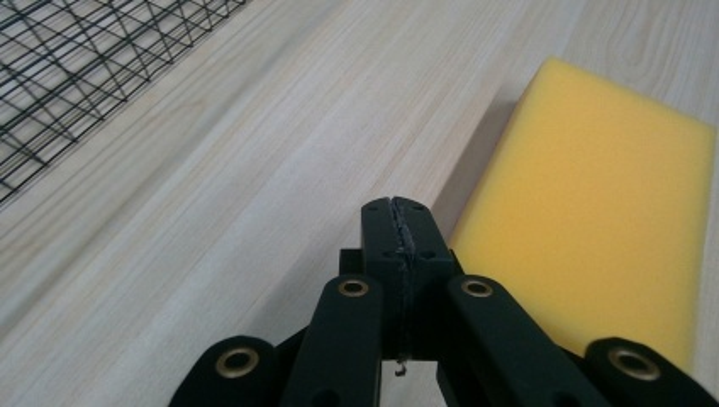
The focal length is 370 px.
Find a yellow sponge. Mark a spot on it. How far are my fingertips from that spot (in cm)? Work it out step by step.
Where the fingertips would meet: pixel (392, 224), depth ≈ 11.2 cm
Yellow sponge: pixel (582, 224), depth ≈ 11.6 cm
Ahead = object depth - fingertip depth = 11.6 - 11.2 = 0.4 cm
Right of the fingertips ≈ 6.1 cm
Down from the fingertips ≈ 0.0 cm
Distance = √(ahead² + right² + down²) = √(0.4² + 6.1² + 0.0²) = 6.1 cm
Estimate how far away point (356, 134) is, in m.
0.162
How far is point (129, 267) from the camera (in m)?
0.128
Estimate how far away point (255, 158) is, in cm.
15.2
